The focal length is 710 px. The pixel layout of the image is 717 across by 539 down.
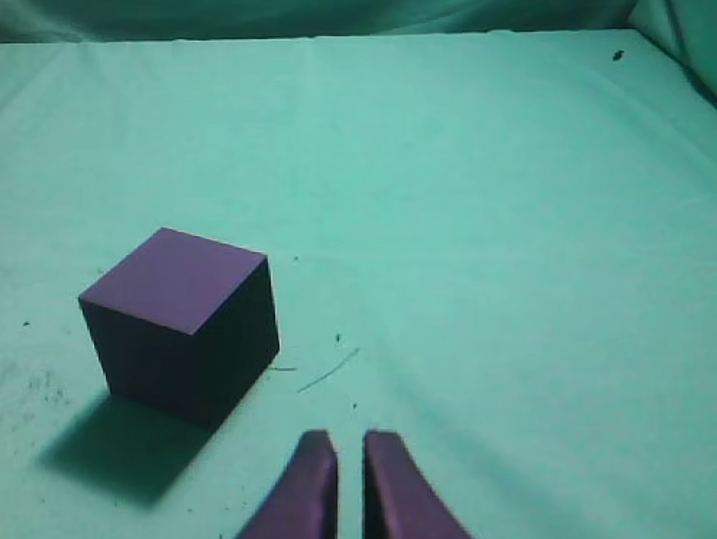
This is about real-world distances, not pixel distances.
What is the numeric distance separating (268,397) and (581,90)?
375mm

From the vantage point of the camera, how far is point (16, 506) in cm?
26.7

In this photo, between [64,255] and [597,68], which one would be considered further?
[597,68]

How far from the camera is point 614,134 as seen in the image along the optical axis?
49.4cm

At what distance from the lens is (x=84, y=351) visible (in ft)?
1.093

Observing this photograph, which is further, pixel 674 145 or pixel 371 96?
pixel 371 96

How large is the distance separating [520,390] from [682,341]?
0.276ft

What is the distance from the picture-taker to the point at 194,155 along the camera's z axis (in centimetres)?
48.5

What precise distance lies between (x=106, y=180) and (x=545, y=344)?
0.297 metres

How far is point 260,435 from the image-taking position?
29.1 cm

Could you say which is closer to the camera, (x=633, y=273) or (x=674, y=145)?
(x=633, y=273)

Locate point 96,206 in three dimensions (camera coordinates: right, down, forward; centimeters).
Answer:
(-16.1, -3.9, 43.6)

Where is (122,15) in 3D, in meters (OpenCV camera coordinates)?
(-0.219, -0.236, 0.664)

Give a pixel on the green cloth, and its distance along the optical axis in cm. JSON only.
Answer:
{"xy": [535, 244], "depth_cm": 39.3}

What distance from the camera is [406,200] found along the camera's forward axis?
432 millimetres

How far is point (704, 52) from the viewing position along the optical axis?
543mm

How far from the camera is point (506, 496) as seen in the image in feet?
0.872

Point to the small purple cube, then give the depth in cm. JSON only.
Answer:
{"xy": [178, 326], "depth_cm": 26.2}

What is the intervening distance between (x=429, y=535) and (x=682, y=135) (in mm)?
474
